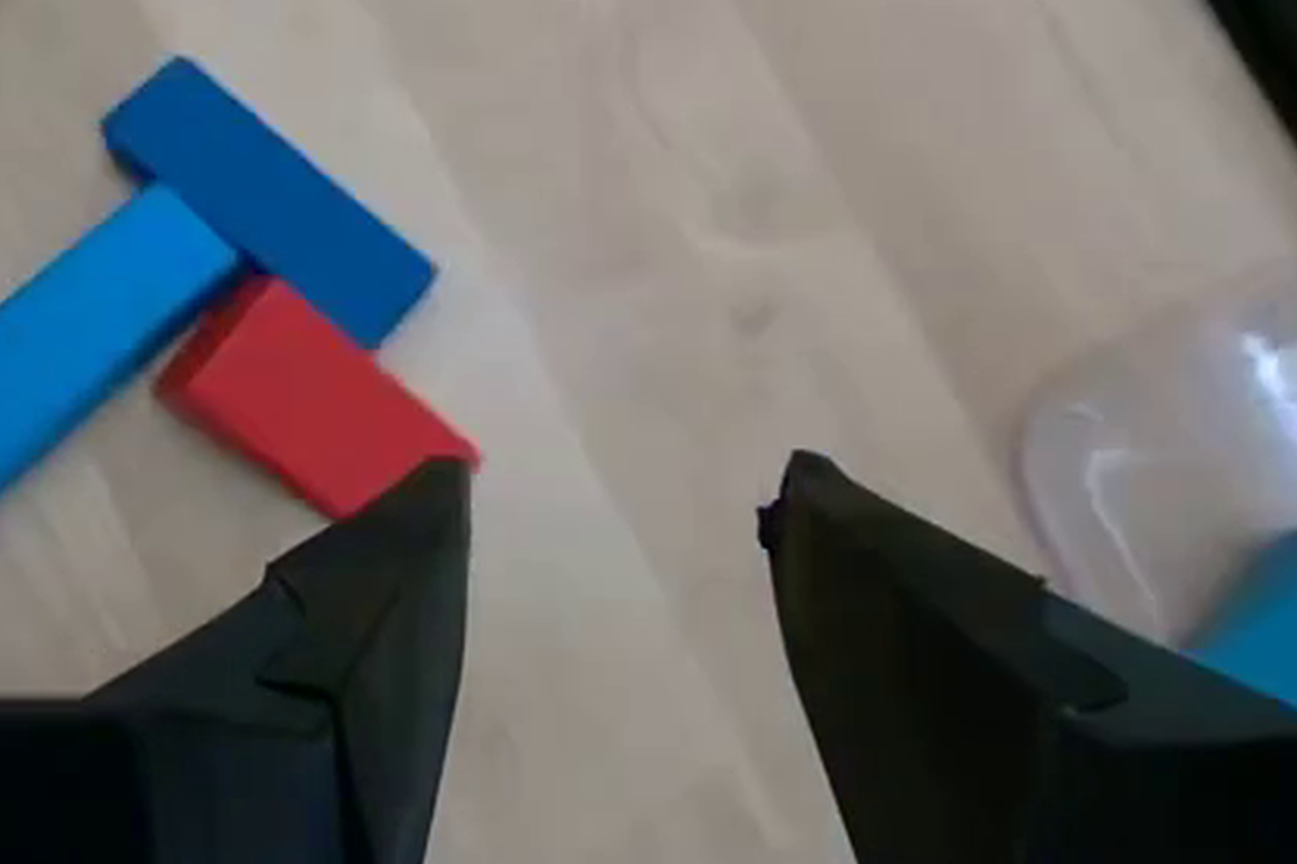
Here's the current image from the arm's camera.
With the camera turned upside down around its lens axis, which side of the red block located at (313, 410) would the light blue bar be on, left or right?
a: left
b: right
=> b: right
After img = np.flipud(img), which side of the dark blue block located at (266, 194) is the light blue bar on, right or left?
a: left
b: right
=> a: left
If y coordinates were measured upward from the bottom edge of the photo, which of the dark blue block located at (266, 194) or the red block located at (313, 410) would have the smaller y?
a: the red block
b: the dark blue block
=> a: the red block
